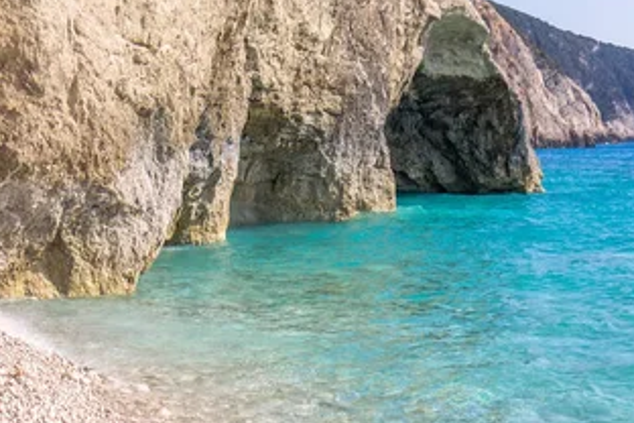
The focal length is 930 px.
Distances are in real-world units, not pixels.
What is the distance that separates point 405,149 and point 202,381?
31.2 m

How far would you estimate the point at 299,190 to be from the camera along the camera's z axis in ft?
84.9

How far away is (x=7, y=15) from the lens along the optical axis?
34.2 ft

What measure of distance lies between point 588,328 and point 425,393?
3857 millimetres

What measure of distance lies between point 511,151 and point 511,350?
28.2m

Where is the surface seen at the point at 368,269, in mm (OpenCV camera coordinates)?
(921, 1018, 16352)

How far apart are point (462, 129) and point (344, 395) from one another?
1205 inches

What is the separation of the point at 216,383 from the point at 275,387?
544 mm

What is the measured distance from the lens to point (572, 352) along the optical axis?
10162mm

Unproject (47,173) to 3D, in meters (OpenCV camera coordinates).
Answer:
(-3.14, -0.45, 11.34)

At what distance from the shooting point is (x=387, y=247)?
19817mm

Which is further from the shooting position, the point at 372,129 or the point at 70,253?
the point at 372,129

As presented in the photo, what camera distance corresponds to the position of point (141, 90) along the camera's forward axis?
43.9 feet

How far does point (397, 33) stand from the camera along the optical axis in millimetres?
28787

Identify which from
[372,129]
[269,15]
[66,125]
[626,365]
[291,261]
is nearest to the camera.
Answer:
[626,365]

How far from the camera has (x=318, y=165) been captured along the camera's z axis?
25.7 m

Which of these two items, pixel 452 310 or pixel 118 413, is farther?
pixel 452 310

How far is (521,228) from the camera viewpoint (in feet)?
78.6

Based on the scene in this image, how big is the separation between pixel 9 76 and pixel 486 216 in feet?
63.0

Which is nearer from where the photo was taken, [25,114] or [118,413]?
[118,413]

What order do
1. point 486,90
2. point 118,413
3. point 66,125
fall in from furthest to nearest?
point 486,90 → point 66,125 → point 118,413

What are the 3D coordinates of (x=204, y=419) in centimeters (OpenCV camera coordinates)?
(-89, 166, 760)

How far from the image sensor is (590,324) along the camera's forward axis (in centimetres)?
1171
